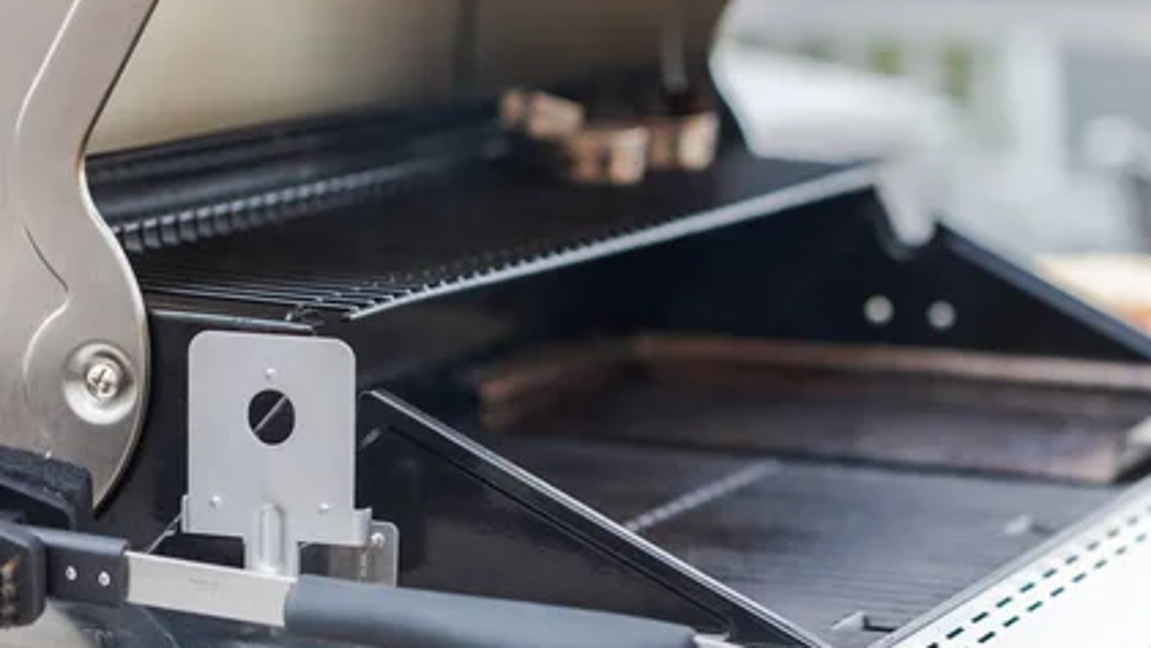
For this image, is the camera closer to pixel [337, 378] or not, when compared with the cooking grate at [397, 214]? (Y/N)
Y

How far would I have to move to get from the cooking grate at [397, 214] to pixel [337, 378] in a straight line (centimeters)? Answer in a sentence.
Going straight from the cooking grate at [397, 214] to pixel [337, 378] covers 38.1 cm.

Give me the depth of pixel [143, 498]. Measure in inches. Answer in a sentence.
Pixel [143, 498] lies at roughly 72.5 in from the camera.

